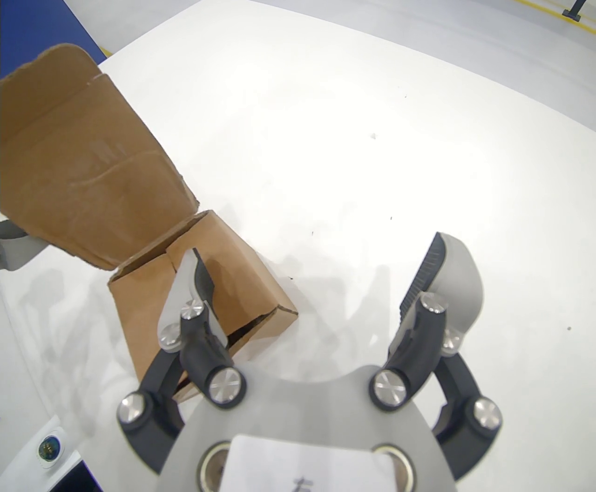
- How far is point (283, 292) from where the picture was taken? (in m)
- Roughly 0.182 m.
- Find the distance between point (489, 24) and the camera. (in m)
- Roughly 1.445 m.
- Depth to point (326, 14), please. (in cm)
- Roughly 163.3 cm.
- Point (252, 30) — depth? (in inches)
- Roughly 14.7 in.
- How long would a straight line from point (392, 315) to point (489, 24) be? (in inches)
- Roughly 91.4 in.
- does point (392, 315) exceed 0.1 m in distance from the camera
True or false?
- True.
